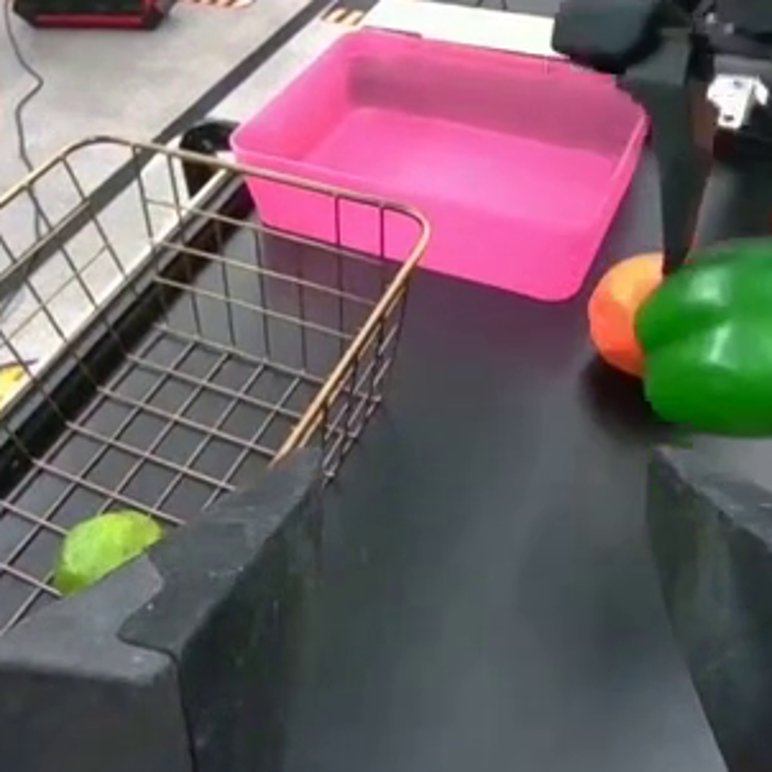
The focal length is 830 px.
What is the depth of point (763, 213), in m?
0.58
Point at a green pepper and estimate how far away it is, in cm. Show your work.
Pixel: (745, 325)
Edge pixels: (731, 244), (763, 436)
Span in pixels = √((763 - 731)² + (436 - 244)²) = 195 px
True span ≈ 7.2 cm
Depth = focal length · true span / span in pixels = 830 · 7.2 / 195 = 30.6 cm
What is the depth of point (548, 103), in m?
0.63
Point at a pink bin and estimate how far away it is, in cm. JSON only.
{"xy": [489, 136], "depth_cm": 65.8}
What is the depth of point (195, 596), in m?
0.07
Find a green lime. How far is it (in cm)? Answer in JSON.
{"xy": [113, 535], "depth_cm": 37.6}
